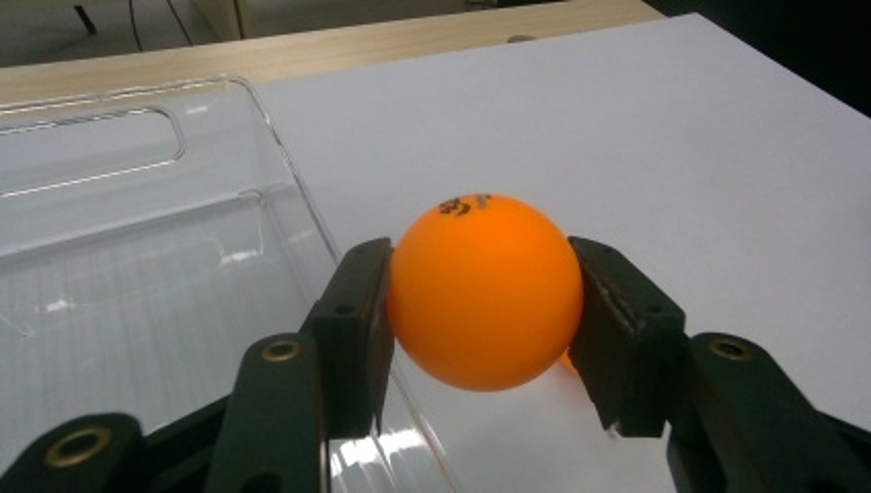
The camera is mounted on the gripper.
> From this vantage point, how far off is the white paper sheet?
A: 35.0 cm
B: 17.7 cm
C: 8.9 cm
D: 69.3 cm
A: 35.0 cm
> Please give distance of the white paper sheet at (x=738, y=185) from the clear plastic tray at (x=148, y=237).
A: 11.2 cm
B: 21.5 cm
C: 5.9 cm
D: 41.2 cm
D: 41.2 cm
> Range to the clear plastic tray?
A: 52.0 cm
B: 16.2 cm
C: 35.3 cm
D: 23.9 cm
D: 23.9 cm
